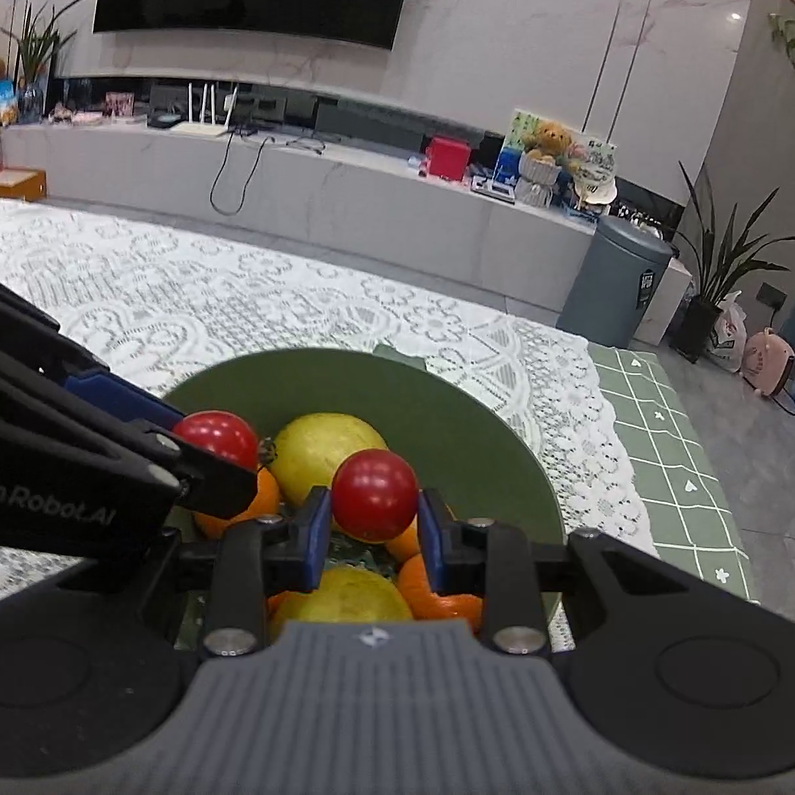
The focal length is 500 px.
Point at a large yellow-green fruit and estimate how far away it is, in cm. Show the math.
Pixel: (311, 445)
Endpoints: (275, 477), (361, 420)
Size in pixels = sqrt((361 - 275)^2 + (477 - 420)^2) = 103 px
Actual size ≈ 5.5 cm
Distance from the camera = focal length * actual size / size in pixels = 500 * 5.5 / 103 = 26.7 cm
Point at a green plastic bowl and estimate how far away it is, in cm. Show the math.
Pixel: (458, 448)
Endpoints: (228, 361), (550, 485)
Size in pixels = sqrt((550 - 228)^2 + (485 - 361)^2) = 345 px
Actual size ≈ 17.4 cm
Distance from the camera = focal length * actual size / size in pixels = 500 * 17.4 / 345 = 25.2 cm
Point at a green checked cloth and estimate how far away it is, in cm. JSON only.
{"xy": [692, 525], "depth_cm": 33.1}
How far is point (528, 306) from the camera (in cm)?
159.4
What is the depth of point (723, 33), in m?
1.105
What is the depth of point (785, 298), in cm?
163.0
